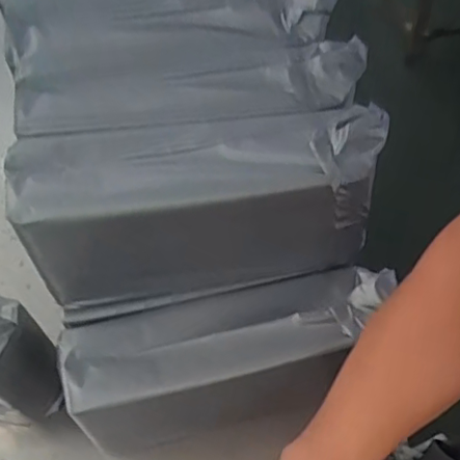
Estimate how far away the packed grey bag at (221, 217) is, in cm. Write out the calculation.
Edges: (9, 222), (373, 184)
Actual size ≈ 33.8 cm
Apparent size = √((373 - 9)² + (222 - 184)²) = 366 px
Focal length ≈ 620 px
Depth = focal length × actual size / apparent size = 620 × 33.8 / 366 = 57.3 cm
